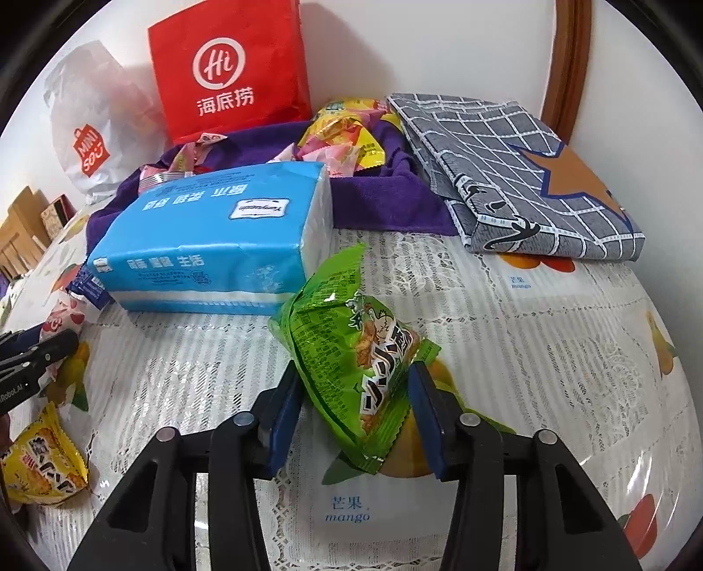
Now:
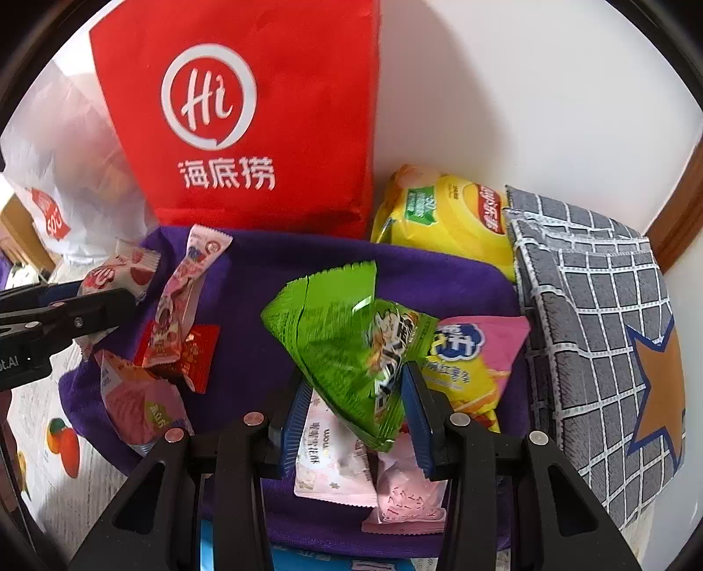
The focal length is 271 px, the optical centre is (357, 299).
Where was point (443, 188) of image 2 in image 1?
[350, 100]
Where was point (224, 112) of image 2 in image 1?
[228, 68]
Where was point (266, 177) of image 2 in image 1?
[248, 97]
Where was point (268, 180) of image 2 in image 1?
[249, 99]
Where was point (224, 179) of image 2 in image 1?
[225, 104]
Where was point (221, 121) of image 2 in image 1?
[226, 73]
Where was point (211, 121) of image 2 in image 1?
[221, 74]
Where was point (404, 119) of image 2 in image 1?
[324, 74]
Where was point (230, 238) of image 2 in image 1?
[225, 136]
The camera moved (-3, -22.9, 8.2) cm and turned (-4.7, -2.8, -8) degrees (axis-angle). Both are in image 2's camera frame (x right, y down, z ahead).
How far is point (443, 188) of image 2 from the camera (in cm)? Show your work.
In image 1: (350, 100)
Lens distortion: too large to triangulate
Depth ≈ 23.0 cm
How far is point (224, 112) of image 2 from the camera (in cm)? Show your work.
In image 1: (228, 68)
Lens distortion: too large to triangulate
Depth ≈ 13.0 cm
